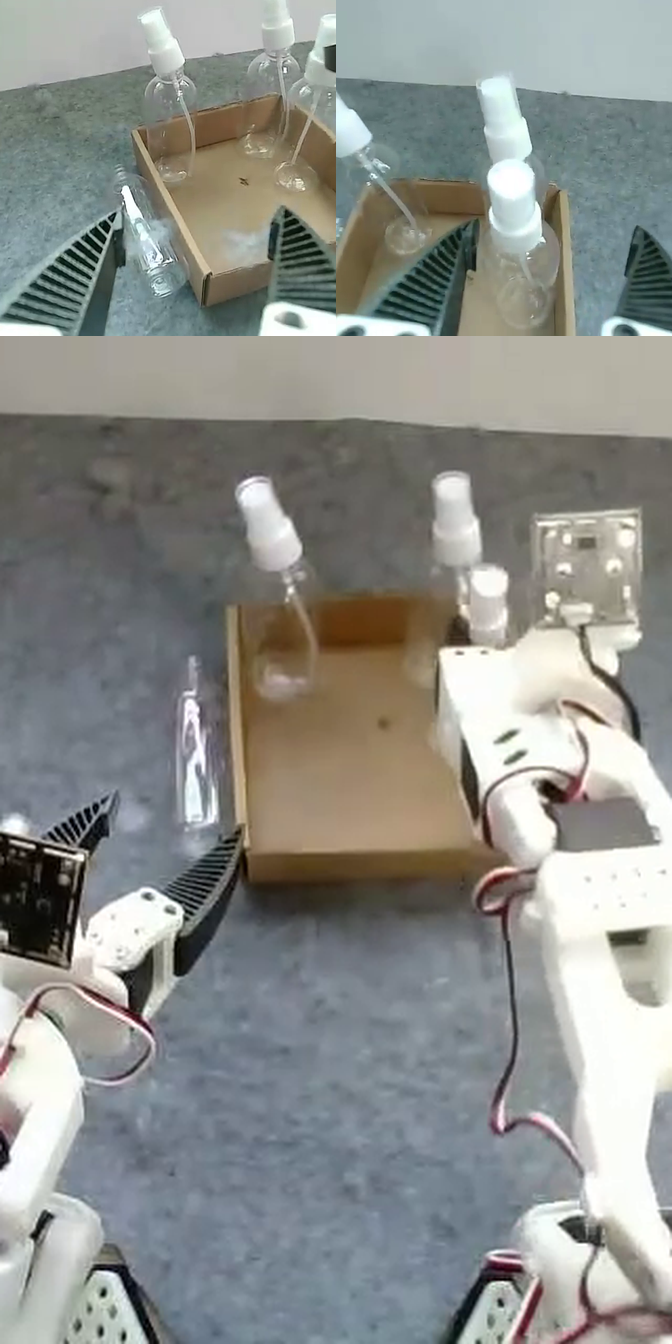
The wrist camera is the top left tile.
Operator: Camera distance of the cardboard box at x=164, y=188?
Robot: approx. 27 centimetres
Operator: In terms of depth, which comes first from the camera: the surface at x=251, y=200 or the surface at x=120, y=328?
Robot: the surface at x=120, y=328
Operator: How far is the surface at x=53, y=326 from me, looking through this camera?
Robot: approx. 8 centimetres
